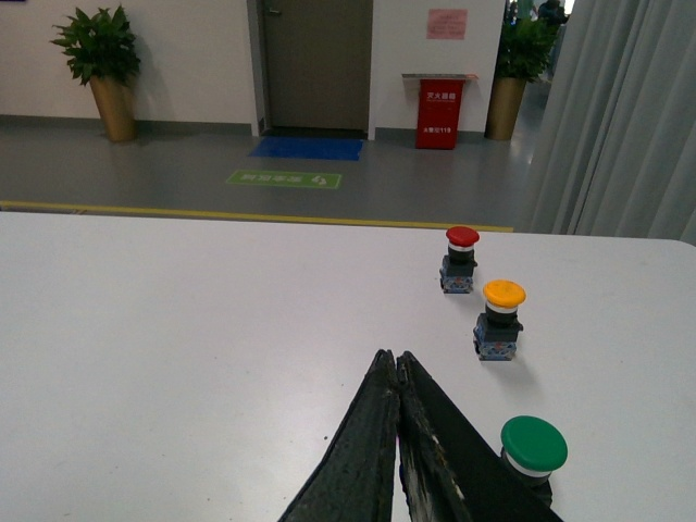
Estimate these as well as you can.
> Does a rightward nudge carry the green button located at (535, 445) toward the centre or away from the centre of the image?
Away from the centre.
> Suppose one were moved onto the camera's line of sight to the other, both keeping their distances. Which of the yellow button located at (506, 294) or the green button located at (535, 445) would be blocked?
The yellow button.
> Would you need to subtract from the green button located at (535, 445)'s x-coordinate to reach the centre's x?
Yes.
